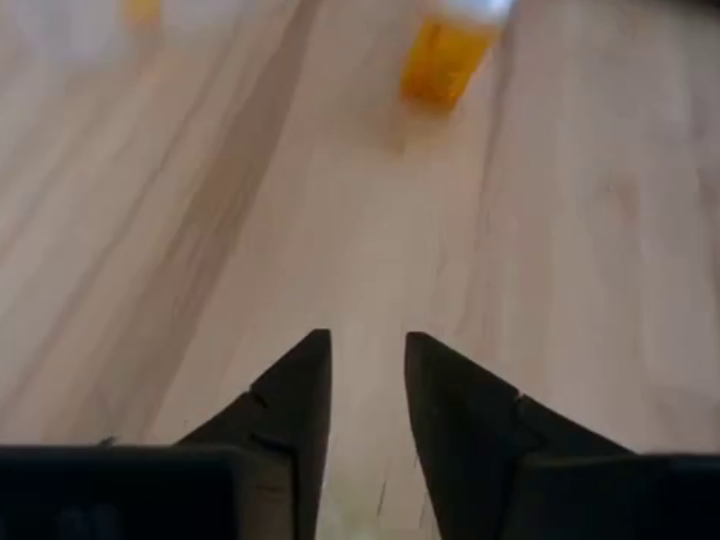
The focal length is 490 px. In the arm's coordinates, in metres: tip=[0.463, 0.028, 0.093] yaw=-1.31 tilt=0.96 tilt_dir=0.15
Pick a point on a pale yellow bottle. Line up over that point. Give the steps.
Pale yellow bottle: at (453, 44)
Going straight down, the gripper lands at: (323, 460)
Error right in the picture ≈ 0.057 m
Error up in the picture ≈ 0.191 m
Picture right, in the arm's axes = (cos(yaw), sin(yaw)) = (cos(-1.31), sin(-1.31)) = (0.258, -0.966)
Picture up, in the arm's axes = (-sin(yaw), cos(yaw)) = (0.966, 0.258)
Move = error right * picture right + error up * picture up = 0.057 * (0.258, -0.966) + 0.191 * (0.966, 0.258) = (0.199, -0.006) m
Target = tip + move = (0.463, 0.028) + (0.199, -0.006) = (0.662, 0.022) m
Length of the move = sqrt(0.199^2 + (-0.006)^2) = 0.199 m
Lined up before moving (within 0.02 m)? 0.199 >= 0.02, so no
